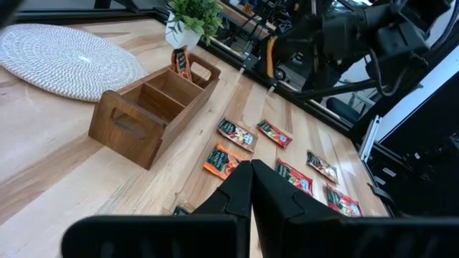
[INFO] fingers closest to the red tea sachet at 275,133 or the brown wooden three-compartment tray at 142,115: the brown wooden three-compartment tray
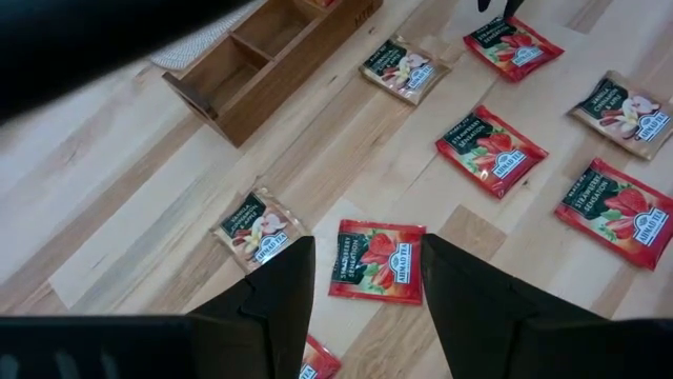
[INFO] fingers closest to the brown wooden three-compartment tray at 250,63 or the red tea sachet at 611,206: the red tea sachet
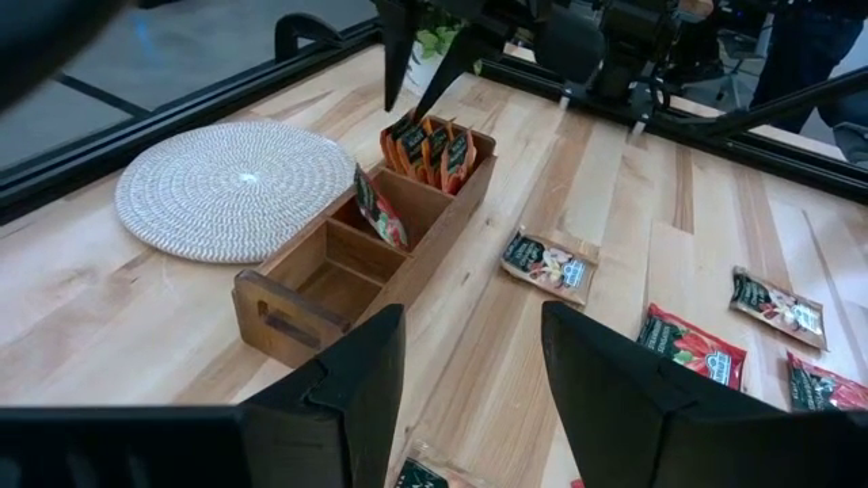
[INFO] fingers closest to the red tea sachet at 670,336 or the wooden three-compartment tray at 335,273: the wooden three-compartment tray
